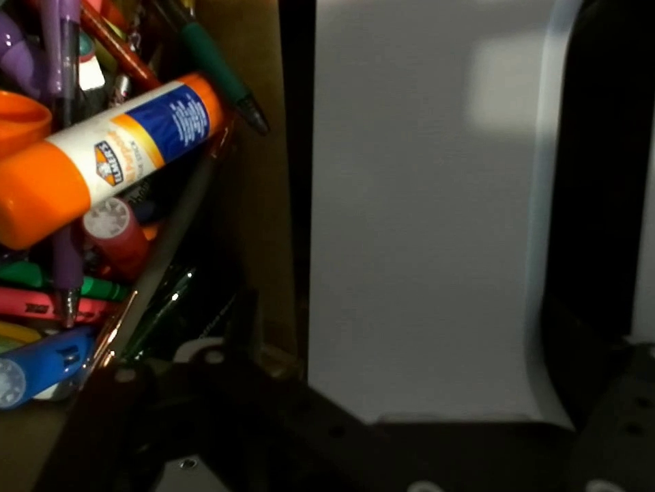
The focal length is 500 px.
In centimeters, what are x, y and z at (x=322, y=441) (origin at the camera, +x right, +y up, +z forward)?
(-0.1, -3.2, 8.2)

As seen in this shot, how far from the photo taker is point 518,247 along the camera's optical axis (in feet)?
0.491

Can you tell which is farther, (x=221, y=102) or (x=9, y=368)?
(x=221, y=102)

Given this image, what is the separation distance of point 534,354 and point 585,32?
9.3cm

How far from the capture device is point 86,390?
100 millimetres

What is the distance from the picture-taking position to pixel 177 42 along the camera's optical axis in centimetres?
21.2

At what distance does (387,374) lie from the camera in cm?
18.1

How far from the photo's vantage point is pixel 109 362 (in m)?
0.196

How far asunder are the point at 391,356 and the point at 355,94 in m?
0.093

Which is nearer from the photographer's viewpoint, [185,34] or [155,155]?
[155,155]

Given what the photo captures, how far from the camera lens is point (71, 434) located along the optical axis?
8.8 cm

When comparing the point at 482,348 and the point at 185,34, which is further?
the point at 185,34

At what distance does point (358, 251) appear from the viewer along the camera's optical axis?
183mm

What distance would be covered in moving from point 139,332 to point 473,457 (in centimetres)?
16.1

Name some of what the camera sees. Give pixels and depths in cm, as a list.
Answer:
- glue stick [99, 160]: 16.4 cm

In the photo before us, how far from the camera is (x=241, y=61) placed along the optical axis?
0.707ft

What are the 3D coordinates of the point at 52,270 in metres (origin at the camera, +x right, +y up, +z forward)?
(-0.106, -0.009, 0.187)

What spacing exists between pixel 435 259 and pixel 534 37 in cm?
6.9
